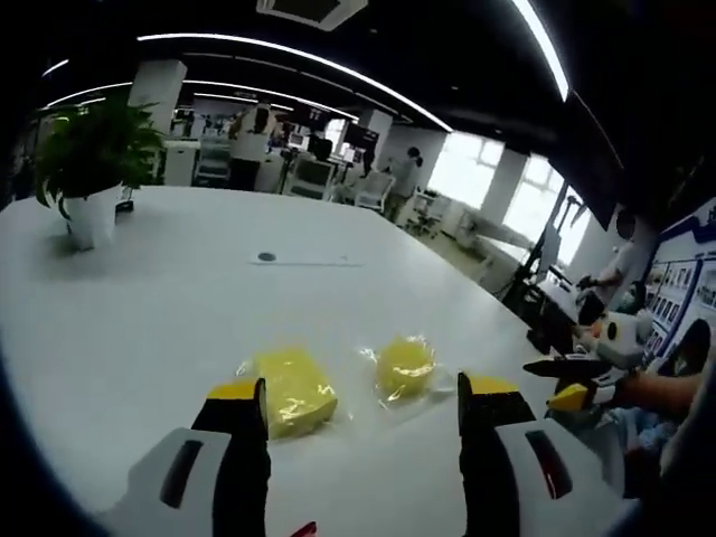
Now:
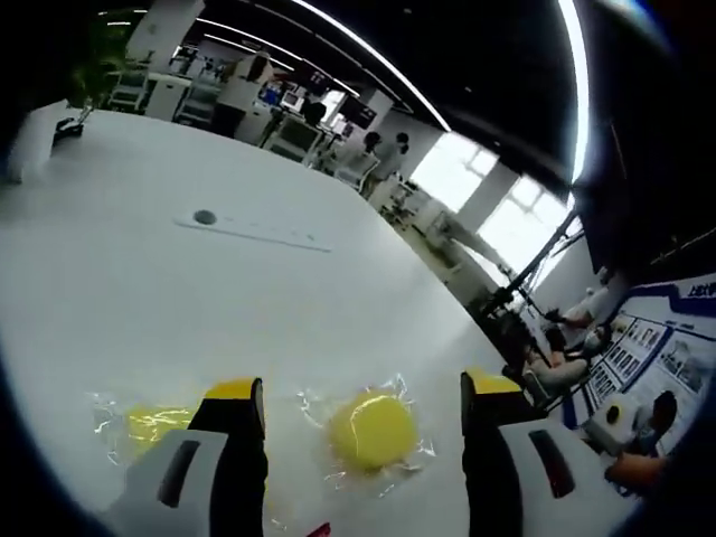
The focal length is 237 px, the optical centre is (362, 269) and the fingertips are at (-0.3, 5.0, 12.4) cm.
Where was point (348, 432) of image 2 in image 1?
[390, 368]
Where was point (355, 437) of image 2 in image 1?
[394, 368]
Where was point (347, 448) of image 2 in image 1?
[391, 378]
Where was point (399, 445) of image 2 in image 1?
[427, 375]
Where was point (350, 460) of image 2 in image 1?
[394, 387]
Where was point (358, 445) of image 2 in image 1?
[398, 377]
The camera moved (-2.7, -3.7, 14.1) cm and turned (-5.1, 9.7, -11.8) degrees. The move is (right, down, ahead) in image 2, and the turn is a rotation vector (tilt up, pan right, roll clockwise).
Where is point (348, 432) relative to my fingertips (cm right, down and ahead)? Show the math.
Same point in image 1: (390, 368)
Lens distortion: too large to triangulate
Depth ≈ 16.4 cm
Right of the camera ≈ -1.1 cm
Down from the camera ≈ 13.6 cm
Offset = (right, down, depth) - fingertips = (-1.1, 13.6, 16.4) - (-0.3, 5.0, 12.4) = (-0.8, 8.6, 4.0) cm
Would the fingertips close on that exact spot? no
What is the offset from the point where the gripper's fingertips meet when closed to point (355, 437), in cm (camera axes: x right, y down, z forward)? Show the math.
Same point in image 1: (394, 368)
Lens distortion: too large to triangulate
Depth ≈ 16.1 cm
Right of the camera ≈ -0.6 cm
Down from the camera ≈ 14.1 cm
Offset = (right, down, depth) - fingertips = (-0.6, 14.1, 16.1) - (-0.3, 5.0, 12.4) = (-0.3, 9.1, 3.7) cm
Would the fingertips close on that exact spot? no
